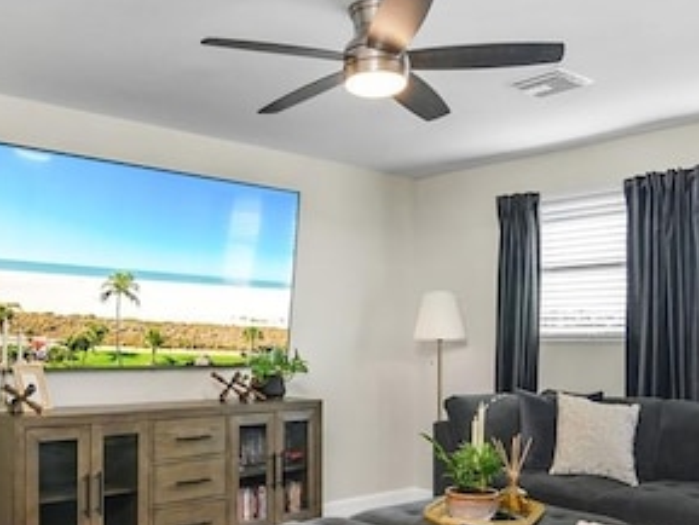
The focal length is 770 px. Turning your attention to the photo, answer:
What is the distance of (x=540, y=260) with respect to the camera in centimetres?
526

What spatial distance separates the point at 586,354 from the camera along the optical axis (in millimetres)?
4963

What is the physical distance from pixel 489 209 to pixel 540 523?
297 cm

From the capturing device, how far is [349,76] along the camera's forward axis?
2750mm

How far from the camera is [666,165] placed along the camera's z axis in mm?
4715

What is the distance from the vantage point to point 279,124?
454cm

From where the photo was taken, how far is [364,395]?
18.4ft

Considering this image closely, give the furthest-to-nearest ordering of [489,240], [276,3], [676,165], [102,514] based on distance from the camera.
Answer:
[489,240]
[676,165]
[102,514]
[276,3]

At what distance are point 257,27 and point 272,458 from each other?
2.44 m

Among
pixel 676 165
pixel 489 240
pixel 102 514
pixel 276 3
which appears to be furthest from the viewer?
pixel 489 240

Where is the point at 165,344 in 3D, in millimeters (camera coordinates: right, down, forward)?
(-1077, 484, 4394)

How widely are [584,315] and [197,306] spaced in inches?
96.8

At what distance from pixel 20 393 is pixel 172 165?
167cm

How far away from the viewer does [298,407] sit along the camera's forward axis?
4568 mm

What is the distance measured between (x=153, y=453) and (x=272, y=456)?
812 millimetres

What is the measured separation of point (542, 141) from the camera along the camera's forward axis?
500 cm

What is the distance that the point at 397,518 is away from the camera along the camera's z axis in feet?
10.00

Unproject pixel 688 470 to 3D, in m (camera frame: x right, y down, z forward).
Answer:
(1.70, 1.06, 3.92)

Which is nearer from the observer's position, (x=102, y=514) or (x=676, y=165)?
(x=102, y=514)

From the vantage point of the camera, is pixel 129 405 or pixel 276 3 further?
pixel 129 405

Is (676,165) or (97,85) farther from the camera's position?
(676,165)

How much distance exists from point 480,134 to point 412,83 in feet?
6.37

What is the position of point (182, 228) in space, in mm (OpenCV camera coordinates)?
(-964, -186, 4392)
